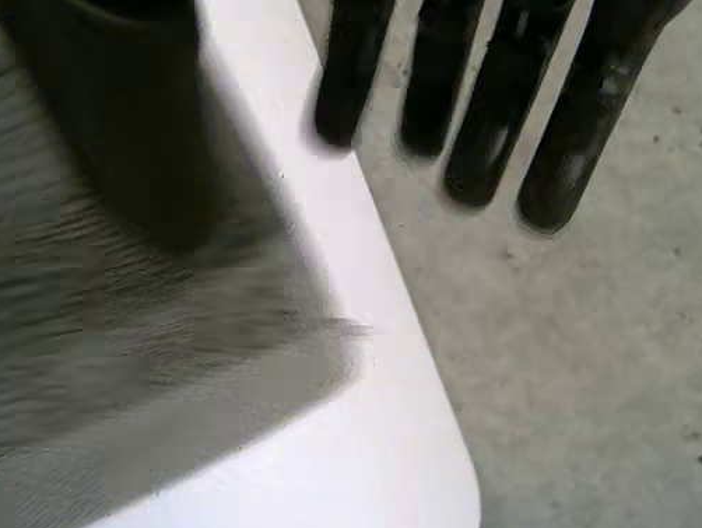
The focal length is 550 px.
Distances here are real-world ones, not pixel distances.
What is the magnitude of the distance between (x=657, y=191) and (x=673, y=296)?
9.4 cm

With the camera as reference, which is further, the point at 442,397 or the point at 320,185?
the point at 442,397

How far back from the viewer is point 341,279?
1.472ft

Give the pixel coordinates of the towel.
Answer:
(67, 315)

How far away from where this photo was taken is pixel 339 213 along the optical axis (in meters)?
0.48

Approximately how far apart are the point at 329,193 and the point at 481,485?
346 mm

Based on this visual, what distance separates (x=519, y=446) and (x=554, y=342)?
0.382 feet

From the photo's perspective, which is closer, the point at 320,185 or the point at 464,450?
the point at 320,185

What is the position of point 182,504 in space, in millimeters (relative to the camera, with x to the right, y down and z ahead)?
(-74, 106, 249)

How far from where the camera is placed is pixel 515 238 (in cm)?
52.0

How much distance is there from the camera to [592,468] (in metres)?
0.53

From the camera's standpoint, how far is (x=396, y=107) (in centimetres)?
53.9

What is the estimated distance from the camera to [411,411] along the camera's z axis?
1.607 feet

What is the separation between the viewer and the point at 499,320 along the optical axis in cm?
54.1

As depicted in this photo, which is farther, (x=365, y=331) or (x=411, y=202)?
(x=411, y=202)

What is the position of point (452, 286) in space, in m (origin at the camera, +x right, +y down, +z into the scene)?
(0.102, 0.022, 0.553)

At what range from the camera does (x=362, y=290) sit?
476 millimetres

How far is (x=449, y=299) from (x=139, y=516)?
38.1cm
